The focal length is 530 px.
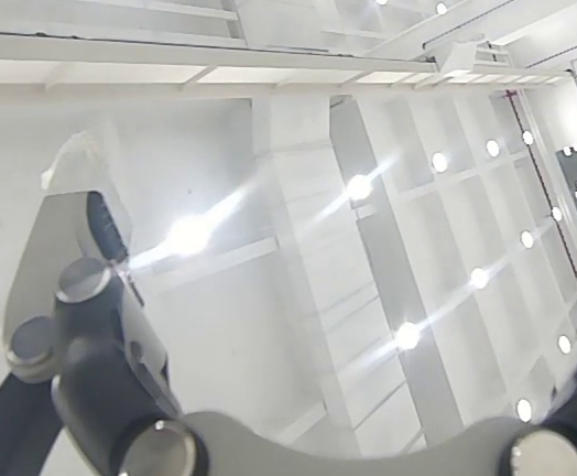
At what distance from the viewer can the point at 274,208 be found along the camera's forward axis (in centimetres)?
369.7

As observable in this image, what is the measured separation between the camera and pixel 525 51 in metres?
5.58

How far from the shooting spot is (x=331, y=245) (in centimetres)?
386.6

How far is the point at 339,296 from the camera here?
383.5 cm

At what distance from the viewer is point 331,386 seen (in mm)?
3752

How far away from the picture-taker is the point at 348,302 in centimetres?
388.4
